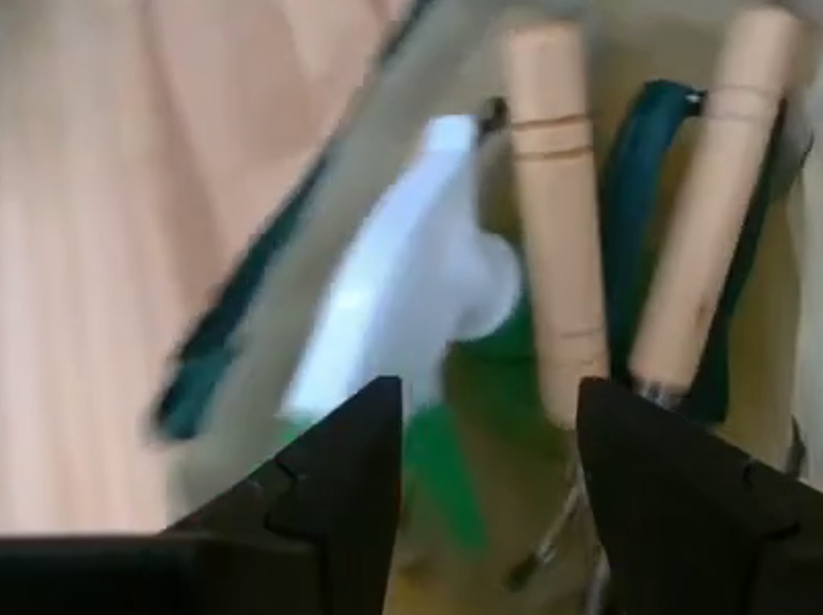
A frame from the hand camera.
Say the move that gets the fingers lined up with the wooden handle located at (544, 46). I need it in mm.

That's 15 millimetres right and 58 millimetres up.

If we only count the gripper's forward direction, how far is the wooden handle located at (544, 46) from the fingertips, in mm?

Looks like 65 millimetres.

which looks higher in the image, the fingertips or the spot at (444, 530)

In the image, the fingertips appear higher than the spot at (444, 530).

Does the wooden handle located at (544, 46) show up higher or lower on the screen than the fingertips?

In the 2D image, the wooden handle located at (544, 46) appears higher than the fingertips.

